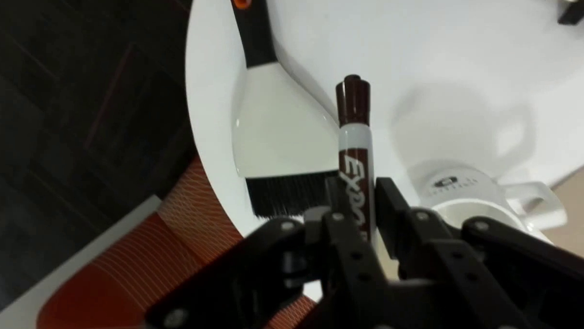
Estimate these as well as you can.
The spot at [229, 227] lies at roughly 87.3 cm from the camera.
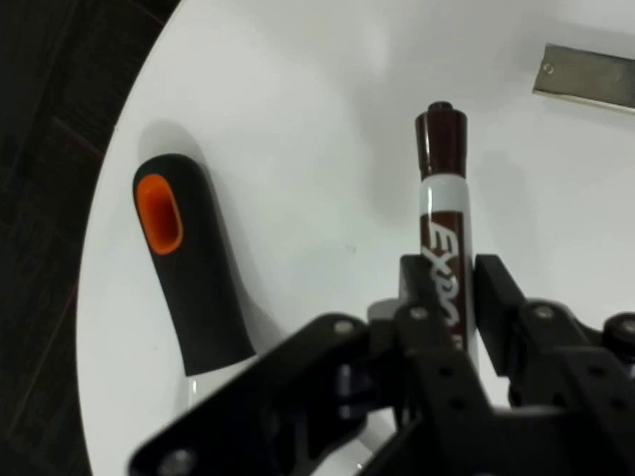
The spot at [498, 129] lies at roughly 20.8 cm from the camera.
